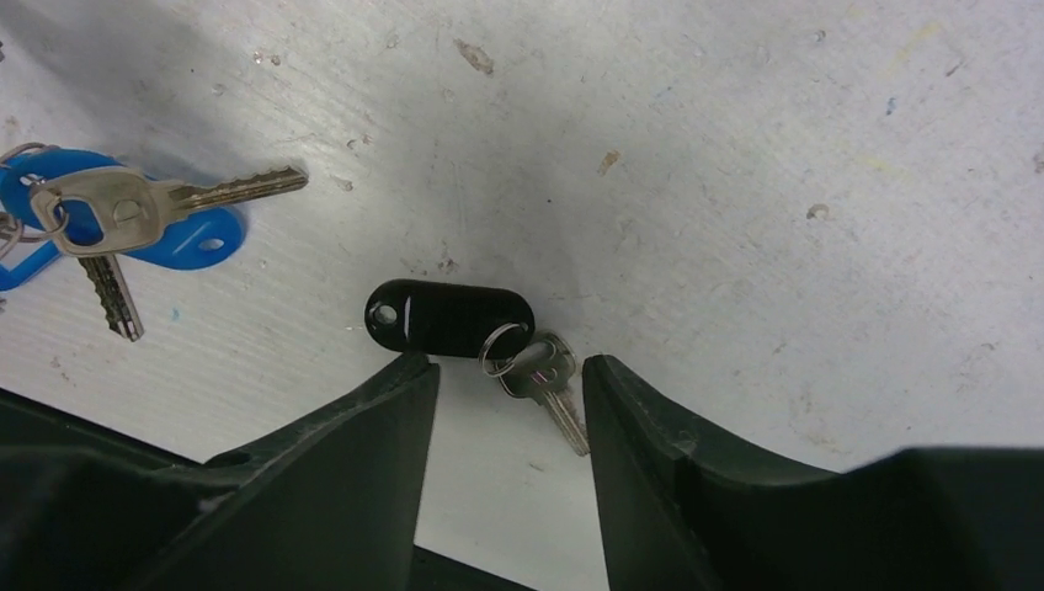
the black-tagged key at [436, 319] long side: 1.9 inches
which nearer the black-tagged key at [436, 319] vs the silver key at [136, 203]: the silver key
